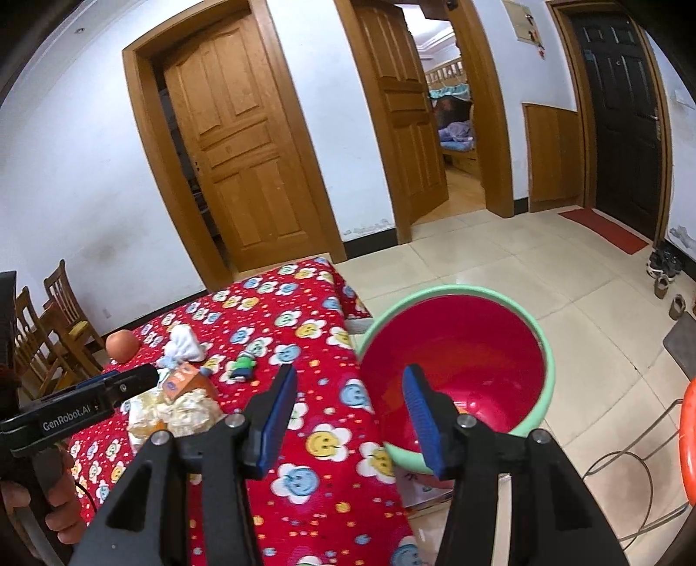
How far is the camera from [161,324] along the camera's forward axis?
0.474m

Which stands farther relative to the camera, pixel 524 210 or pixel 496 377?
pixel 524 210

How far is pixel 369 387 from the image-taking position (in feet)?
1.148

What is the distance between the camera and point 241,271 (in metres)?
2.006

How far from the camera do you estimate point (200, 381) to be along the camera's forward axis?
0.254 m

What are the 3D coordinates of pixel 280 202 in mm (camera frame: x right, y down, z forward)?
(-458, -673, 1670)

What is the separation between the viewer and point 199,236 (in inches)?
61.13

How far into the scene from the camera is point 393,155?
54.30 inches

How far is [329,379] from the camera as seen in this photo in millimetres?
262

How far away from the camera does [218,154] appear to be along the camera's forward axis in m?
1.469

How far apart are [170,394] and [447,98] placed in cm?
431.0

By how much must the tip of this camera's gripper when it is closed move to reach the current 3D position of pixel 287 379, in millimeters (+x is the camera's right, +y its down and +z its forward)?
(-26, -5, -25)

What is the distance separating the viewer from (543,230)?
4.756ft

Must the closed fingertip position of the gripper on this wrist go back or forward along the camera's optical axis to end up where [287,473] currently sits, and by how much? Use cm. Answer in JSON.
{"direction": "forward", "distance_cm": 5.7}

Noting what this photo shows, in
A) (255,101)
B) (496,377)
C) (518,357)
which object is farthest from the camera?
(255,101)

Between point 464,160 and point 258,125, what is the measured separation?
262.0cm

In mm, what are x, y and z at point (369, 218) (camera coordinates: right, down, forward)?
(125, -517, 1588)

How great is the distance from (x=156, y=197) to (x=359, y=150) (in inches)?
50.01

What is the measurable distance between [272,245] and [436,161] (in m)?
1.532

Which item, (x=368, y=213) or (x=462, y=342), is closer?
(x=462, y=342)

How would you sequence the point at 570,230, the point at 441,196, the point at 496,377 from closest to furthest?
the point at 496,377 → the point at 570,230 → the point at 441,196

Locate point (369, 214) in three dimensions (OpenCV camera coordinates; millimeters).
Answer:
(124, -537, 1573)

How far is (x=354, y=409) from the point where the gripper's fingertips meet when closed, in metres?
0.117

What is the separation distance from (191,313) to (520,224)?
1.986 m

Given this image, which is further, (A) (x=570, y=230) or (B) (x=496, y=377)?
(A) (x=570, y=230)

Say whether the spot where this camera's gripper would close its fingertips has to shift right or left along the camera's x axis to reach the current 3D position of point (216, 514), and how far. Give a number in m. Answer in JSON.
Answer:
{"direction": "left", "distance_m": 0.031}

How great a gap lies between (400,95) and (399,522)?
214.4 centimetres
